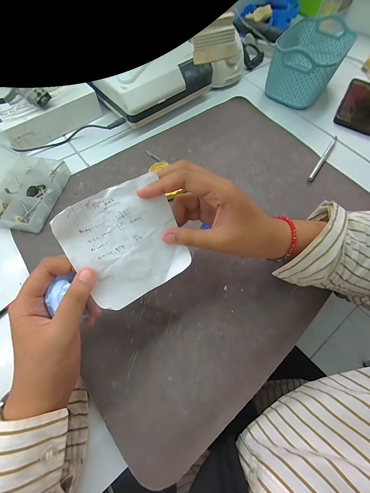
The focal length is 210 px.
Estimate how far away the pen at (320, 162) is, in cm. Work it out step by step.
Edges: (337, 137), (308, 182)
Real size across the line of sight ≈ 9.5 cm
Size in the image = √((337 - 308)² + (182 - 137)²) = 54 px
Distance = focal length · real size / size in the image = 210 · 9.5 / 54 = 36.9 cm
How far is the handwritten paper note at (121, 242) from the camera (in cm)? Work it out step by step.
Edges: (74, 269), (176, 221)
Real size across the line of sight ≈ 10.5 cm
Size in the image = √((176 - 74)² + (269 - 221)²) = 113 px
Distance = focal length · real size / size in the image = 210 · 10.5 / 113 = 19.5 cm
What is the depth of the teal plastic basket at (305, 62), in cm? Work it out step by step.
Edges: (336, 15), (280, 103)
Real size across the line of sight ≈ 21.1 cm
Size in the image = √((336 - 280)² + (103 - 15)²) = 104 px
Distance = focal length · real size / size in the image = 210 · 21.1 / 104 = 42.6 cm
